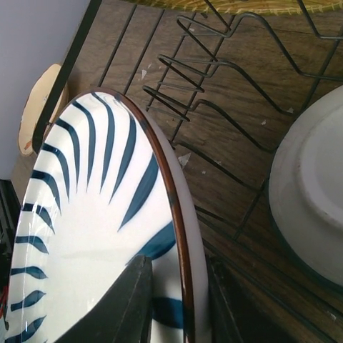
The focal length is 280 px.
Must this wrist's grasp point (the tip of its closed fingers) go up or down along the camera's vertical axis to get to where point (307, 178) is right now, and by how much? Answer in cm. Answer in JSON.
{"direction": "up", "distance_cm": 3.2}

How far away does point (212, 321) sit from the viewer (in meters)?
0.076

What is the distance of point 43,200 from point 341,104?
0.194m

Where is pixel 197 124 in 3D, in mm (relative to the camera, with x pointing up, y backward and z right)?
(48, -287, 27)

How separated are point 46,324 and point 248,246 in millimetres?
150

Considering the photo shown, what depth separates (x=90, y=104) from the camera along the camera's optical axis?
0.157 metres

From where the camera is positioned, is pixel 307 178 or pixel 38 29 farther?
pixel 38 29

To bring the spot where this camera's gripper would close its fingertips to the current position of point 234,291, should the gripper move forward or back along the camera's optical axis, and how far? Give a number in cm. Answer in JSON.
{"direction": "back", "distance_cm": 2.9}

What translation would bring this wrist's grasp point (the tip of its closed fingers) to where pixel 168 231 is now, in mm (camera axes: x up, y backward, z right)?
(12, -8, -3)

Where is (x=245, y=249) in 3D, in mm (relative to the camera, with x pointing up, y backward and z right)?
(-59, -210, 56)

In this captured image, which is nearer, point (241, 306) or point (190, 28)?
point (241, 306)

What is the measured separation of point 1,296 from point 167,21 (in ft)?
1.738

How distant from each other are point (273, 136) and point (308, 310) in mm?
127

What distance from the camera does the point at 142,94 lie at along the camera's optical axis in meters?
0.371

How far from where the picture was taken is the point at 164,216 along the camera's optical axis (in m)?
0.106

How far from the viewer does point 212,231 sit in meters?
0.242

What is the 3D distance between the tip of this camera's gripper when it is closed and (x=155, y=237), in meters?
0.019

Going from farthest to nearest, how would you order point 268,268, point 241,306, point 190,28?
1. point 190,28
2. point 268,268
3. point 241,306

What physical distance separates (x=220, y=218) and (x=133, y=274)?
158mm

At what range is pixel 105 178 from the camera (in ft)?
0.485

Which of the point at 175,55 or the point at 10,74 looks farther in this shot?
the point at 10,74

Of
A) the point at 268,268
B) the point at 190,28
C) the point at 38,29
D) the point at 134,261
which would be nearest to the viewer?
the point at 134,261

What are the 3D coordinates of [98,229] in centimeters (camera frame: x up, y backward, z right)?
(-3.1, -15.0, -3.9)

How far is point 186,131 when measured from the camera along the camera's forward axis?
29.5 centimetres

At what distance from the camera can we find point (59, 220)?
18.8 cm

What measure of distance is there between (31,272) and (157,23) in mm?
347

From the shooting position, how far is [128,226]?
0.417ft
